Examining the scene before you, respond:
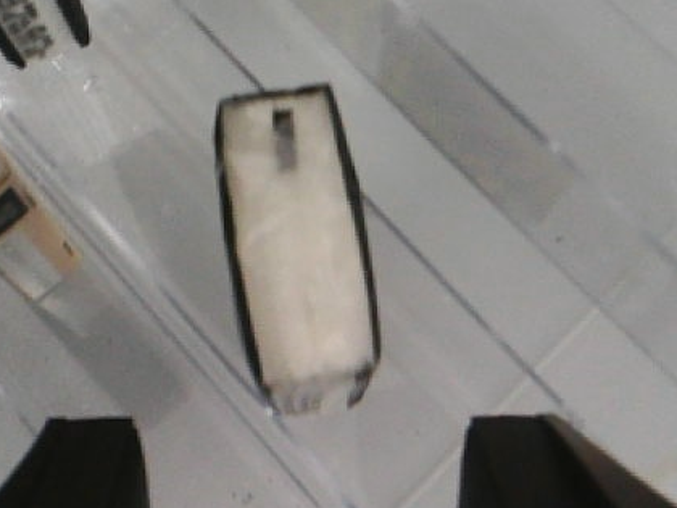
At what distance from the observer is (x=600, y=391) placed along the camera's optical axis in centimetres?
29.4

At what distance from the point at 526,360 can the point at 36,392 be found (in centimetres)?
17.6

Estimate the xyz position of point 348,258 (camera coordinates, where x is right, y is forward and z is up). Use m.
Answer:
(0.002, 0.141, -0.001)

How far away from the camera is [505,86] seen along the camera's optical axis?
0.33 metres

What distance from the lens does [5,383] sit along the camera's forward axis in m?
0.27

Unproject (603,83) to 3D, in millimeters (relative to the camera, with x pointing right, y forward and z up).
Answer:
(106, 330, 69)

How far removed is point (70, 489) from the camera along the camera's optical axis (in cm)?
9.4

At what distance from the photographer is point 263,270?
0.457 feet

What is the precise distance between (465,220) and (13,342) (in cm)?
17.2

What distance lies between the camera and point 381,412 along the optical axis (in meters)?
0.28

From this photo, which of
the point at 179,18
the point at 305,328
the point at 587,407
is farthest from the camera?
the point at 179,18

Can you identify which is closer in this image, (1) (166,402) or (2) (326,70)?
(1) (166,402)

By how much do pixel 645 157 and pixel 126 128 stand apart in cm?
20.3

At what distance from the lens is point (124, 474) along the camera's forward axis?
0.10 m

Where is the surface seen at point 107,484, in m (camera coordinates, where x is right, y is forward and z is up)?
(-0.028, 0.096, -0.028)

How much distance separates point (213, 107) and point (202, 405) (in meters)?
0.12

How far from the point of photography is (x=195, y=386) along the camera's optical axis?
0.28 metres

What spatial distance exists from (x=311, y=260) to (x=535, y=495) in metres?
0.06

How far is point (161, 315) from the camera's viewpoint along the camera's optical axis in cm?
28.4

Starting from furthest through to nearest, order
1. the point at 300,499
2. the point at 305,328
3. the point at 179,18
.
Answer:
the point at 179,18 → the point at 300,499 → the point at 305,328

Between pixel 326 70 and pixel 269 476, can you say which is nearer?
pixel 269 476

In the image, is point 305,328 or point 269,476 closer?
point 305,328

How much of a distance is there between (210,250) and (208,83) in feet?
0.23
